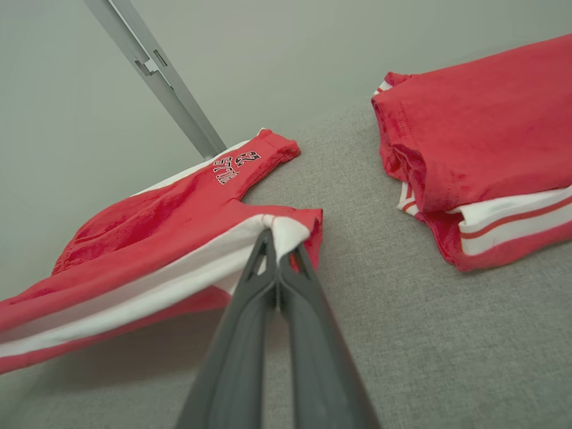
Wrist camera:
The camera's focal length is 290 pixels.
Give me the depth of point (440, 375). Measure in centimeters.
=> Close to 15.0 centimeters.
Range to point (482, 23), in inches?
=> Estimated at 23.2 inches.
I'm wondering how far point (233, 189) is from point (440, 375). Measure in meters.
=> 0.233 meters or so.
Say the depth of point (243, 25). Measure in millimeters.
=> About 566 millimeters.
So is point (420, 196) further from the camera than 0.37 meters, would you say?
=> No
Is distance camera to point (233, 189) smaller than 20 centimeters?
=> No
